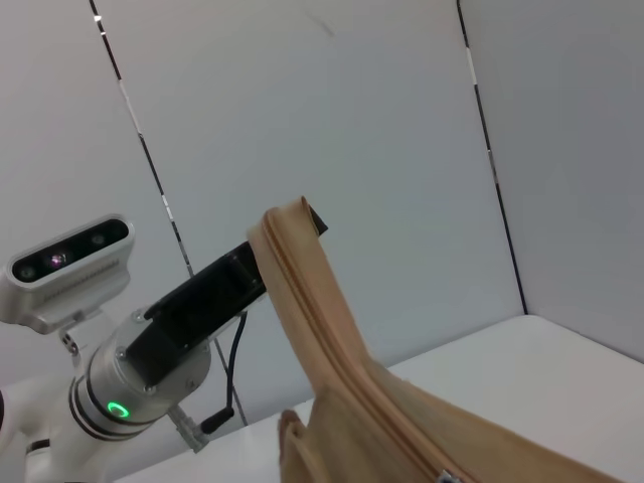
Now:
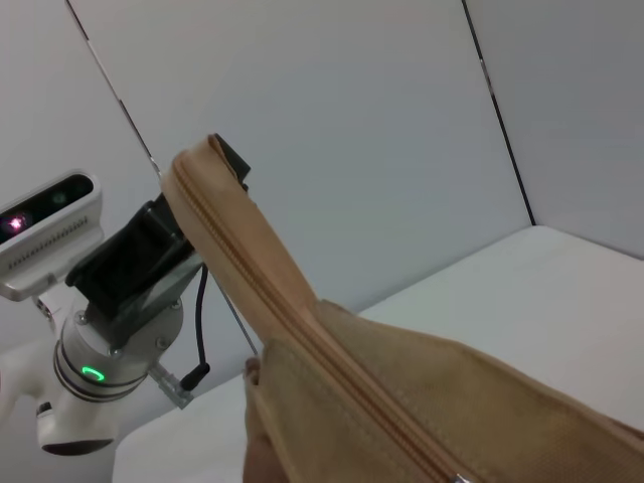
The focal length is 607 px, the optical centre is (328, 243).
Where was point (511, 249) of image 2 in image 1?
[504, 333]
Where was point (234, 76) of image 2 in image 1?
[256, 141]
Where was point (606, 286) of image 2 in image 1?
[597, 379]
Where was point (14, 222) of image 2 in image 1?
[55, 258]
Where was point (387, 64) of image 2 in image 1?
[401, 146]
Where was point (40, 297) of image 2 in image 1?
[68, 332]
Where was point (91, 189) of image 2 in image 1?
[126, 234]
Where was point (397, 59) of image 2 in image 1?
[411, 142]
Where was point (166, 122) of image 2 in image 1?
[185, 176]
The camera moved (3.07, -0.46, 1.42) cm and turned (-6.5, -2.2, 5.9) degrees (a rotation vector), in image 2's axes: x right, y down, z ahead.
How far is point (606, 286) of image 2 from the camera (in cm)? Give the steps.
Same point in image 1: (597, 379)
Lens distortion: small
Without the rotation = (597, 379) rotated by (6.5, 2.2, -5.9) degrees = (630, 281)
Disparity in x = 630 - 606 = 24 px
Pixels from centre = 630 - 328 = 302 px
Depth = (focal length * move right - pixels from centre * move ahead) / disparity = (607 * 3.07 - 302 * 1.42) / 24 = (1863.49 - 428.84) / 24 = 1434.65 / 24 = 59.8 cm
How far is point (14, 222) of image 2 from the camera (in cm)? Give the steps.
Same point in image 1: (55, 258)
Lens distortion: small
Without the rotation = (55, 258) rotated by (6.5, 2.2, -5.9) degrees = (82, 216)
Disparity in x = 82 - 14 = 68 px
Pixels from centre = 82 - 328 = -246 px
Depth = (focal length * move right - pixels from centre * move ahead) / disparity = (607 * 3.07 - (-246) * 1.42) / 68 = (1863.49 - (-349.32)) / 68 = 2212.81 / 68 = 32.5 cm
